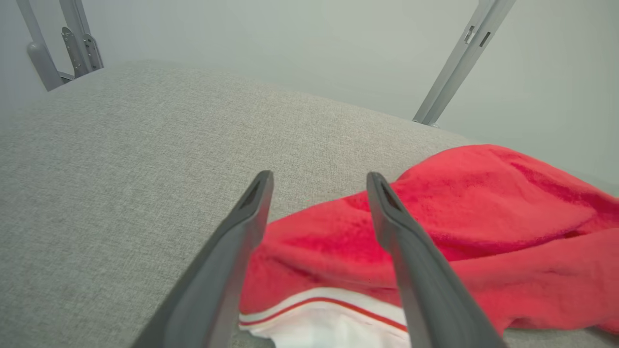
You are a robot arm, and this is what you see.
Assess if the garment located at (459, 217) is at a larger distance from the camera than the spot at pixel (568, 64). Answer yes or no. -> no
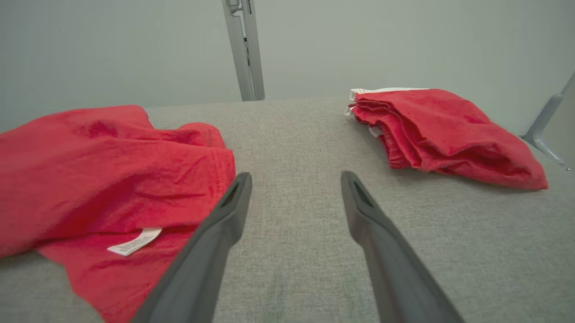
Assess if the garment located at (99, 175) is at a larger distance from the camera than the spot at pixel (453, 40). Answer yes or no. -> no
